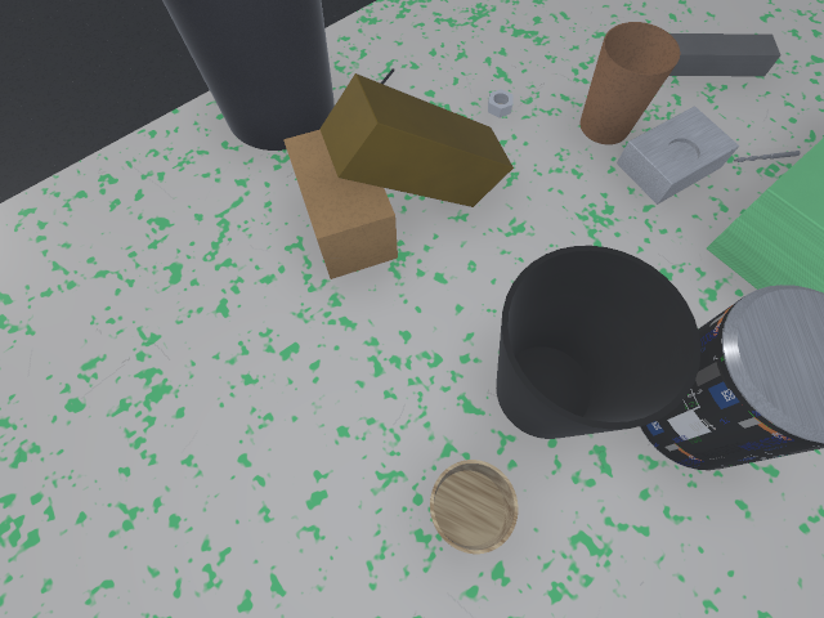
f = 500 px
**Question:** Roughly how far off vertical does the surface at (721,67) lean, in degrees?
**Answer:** 0

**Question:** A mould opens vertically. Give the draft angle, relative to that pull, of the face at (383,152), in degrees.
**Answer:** 0

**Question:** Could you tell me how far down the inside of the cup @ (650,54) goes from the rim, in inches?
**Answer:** 3

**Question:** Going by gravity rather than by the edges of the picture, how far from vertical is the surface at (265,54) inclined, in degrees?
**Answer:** 2

